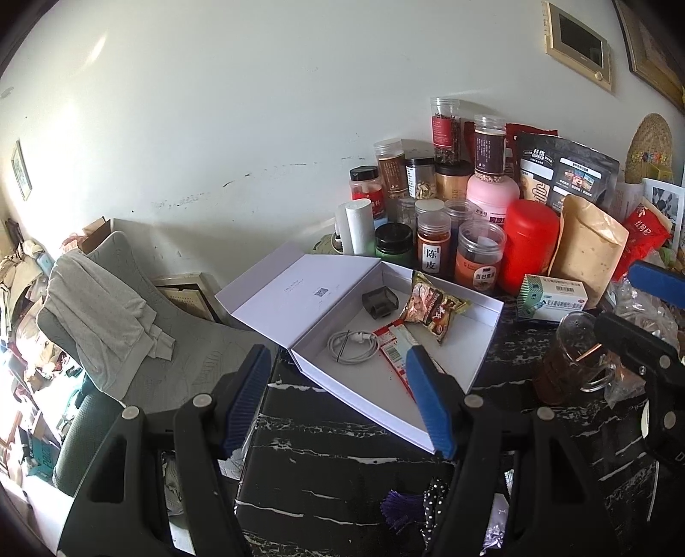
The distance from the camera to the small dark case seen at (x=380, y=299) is 17.2in.
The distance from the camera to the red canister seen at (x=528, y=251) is 13.8in.
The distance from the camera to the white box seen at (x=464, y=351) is 14.1in.
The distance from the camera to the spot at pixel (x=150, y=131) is 21.0in.
